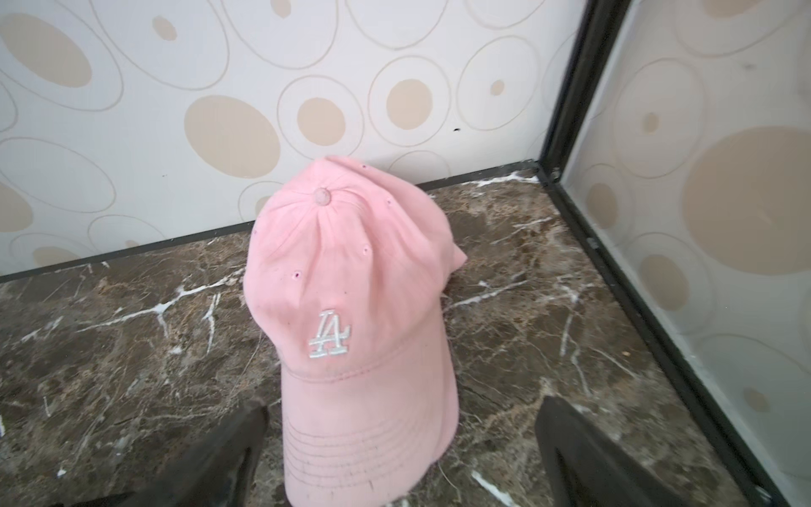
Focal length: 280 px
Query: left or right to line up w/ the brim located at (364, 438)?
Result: left
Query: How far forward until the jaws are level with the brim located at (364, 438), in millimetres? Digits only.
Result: 53
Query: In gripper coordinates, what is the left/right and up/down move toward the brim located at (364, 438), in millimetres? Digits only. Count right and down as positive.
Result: [-27, 97]
